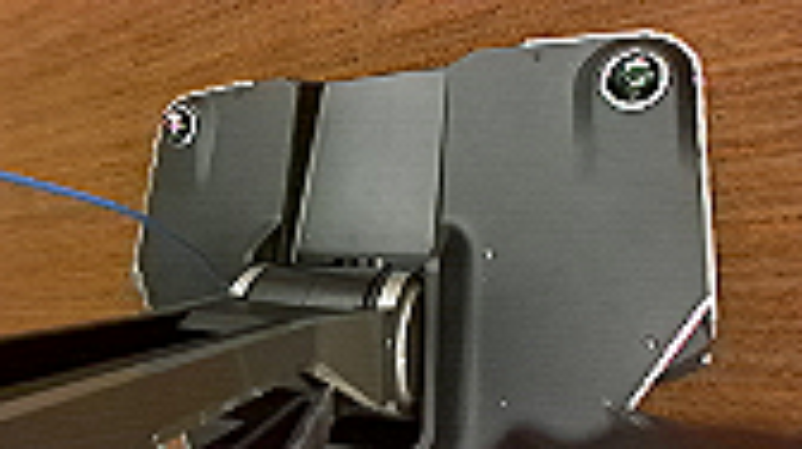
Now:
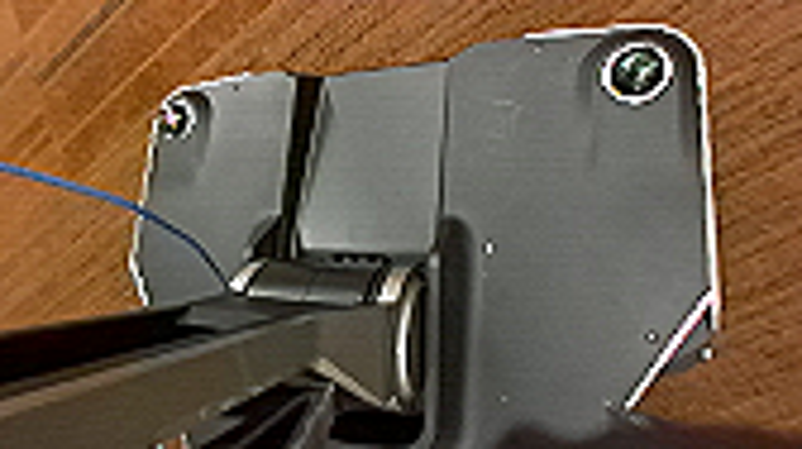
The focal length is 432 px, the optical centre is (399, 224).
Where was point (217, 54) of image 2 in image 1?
out of view
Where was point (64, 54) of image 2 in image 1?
out of view
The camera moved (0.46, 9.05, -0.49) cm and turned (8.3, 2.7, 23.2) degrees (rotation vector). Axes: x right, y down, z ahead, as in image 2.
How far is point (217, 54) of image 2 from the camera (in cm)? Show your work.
In image 1: out of view, so can't triangulate
Depth: about 87.8 cm
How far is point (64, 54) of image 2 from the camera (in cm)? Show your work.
In image 1: out of view, so can't triangulate
Depth: about 104.4 cm
